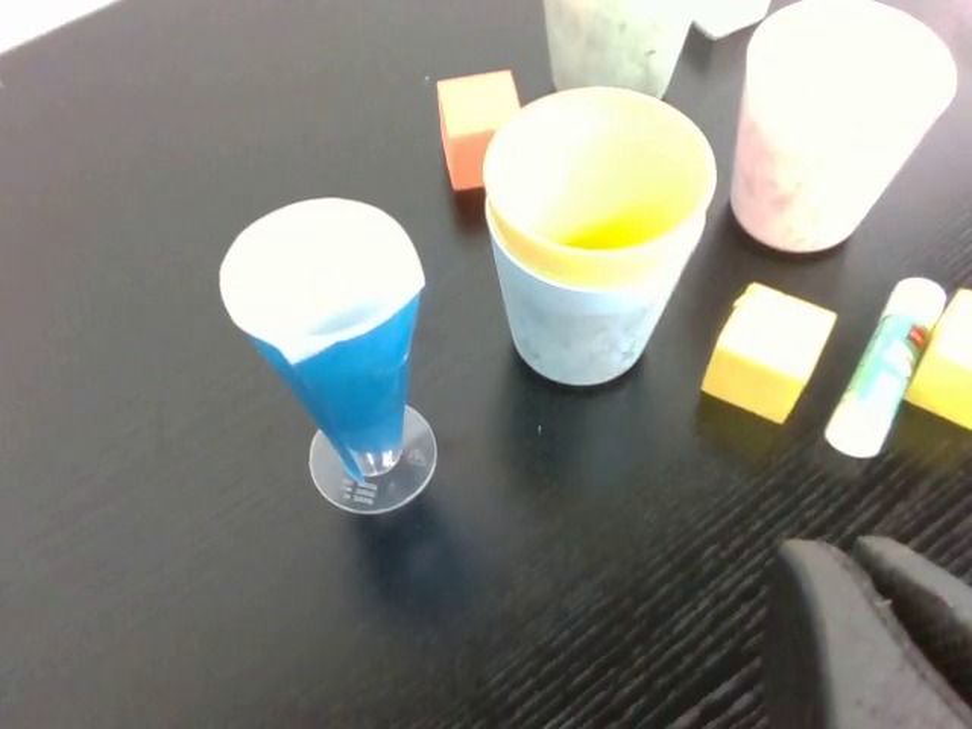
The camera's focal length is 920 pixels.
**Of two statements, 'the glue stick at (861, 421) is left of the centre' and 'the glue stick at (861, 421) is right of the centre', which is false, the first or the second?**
the first

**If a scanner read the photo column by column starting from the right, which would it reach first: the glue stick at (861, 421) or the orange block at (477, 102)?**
the glue stick

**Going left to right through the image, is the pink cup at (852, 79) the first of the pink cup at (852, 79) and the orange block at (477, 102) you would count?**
no

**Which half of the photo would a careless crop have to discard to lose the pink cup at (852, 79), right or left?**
right

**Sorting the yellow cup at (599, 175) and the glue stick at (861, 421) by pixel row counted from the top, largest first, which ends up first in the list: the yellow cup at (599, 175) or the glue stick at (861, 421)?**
the glue stick

